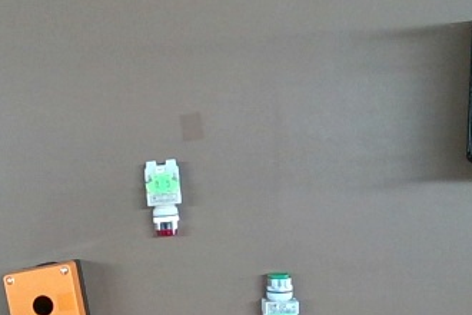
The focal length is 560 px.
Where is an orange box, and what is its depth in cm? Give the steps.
Position in the image: (47, 297)
Edge pixels: (8, 310), (84, 296)
Span in pixels = √((84 − 8)² + (310 − 296)²) = 77 px
True span ≈ 8.0 cm
Distance from the camera = focal length × true span ÷ span in pixels = 560 × 8.0 ÷ 77 = 58.2 cm
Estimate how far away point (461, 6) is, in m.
0.61
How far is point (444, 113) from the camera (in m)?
0.62
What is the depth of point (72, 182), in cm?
62.9
